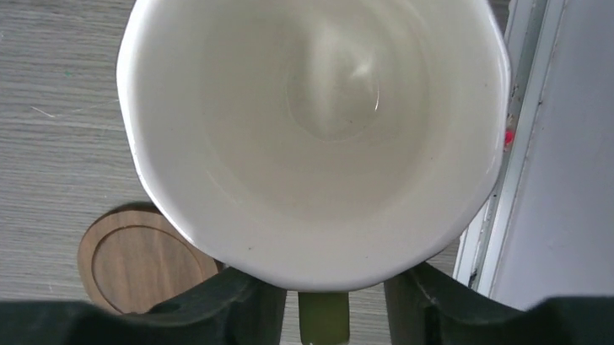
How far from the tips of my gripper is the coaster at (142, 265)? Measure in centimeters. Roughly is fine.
14
